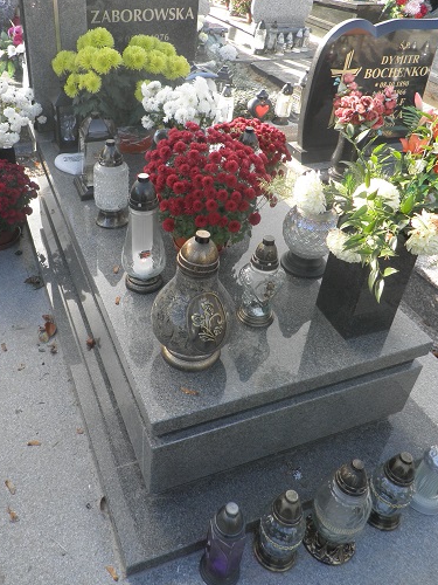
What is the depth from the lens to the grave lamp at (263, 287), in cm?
142.3
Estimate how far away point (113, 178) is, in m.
1.69
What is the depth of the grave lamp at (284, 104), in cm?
324.4
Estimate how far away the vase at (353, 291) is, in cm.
136.9
